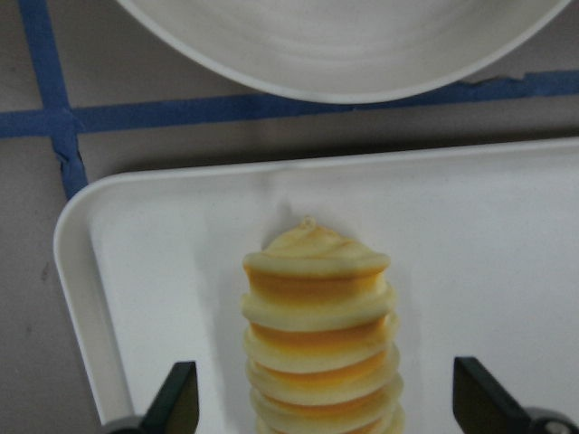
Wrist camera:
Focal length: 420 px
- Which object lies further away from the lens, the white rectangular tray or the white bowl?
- The white rectangular tray.
